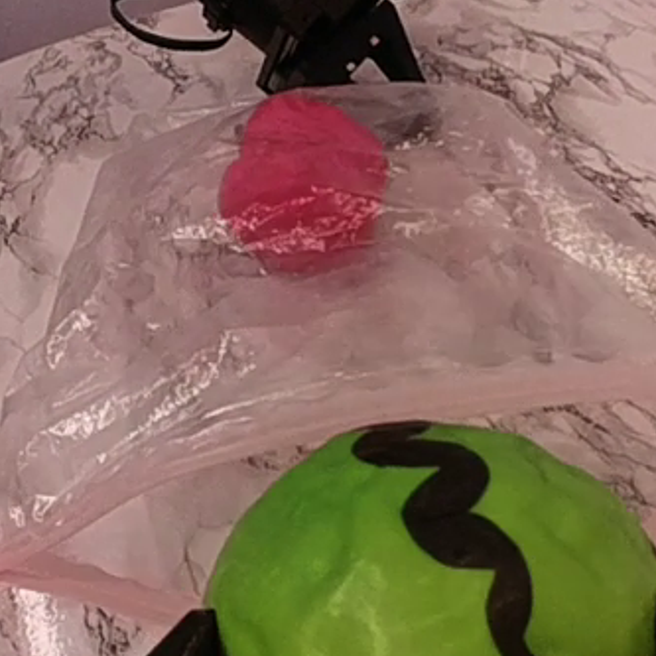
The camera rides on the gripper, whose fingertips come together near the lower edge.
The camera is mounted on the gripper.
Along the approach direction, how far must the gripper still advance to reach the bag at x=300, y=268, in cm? 18.8 centimetres
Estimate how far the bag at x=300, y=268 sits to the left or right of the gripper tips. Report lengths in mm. 49 millimetres left
